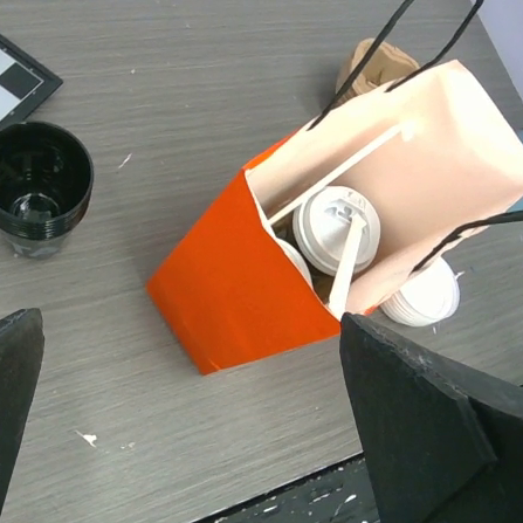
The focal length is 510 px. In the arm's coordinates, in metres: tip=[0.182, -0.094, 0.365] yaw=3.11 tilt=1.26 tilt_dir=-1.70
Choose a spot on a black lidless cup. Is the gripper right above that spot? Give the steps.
Black lidless cup: pixel (35, 163)
Where the gripper would land: (82, 413)
Error right in the picture ≈ -0.064 m
Error up in the picture ≈ 0.204 m
Picture right, in the arm's axes = (cos(yaw), sin(yaw)) = (cos(3.11), sin(3.11)) = (-1.000, 0.032)
Picture up, in the arm's axes = (-sin(yaw), cos(yaw)) = (-0.032, -1.000)
Move = error right × picture right + error up × picture up = -0.064 × (-1.000, 0.032) + 0.204 × (-0.032, -1.000) = (0.057, -0.206) m
New position = tip + move = (0.182, -0.094) + (0.057, -0.206) = (0.239, -0.300) m
Distance to move = √(0.057² + (-0.206)²) = 0.214 m
Lined up (within 0.02 m)? 0.214 ≥ 0.02, so no
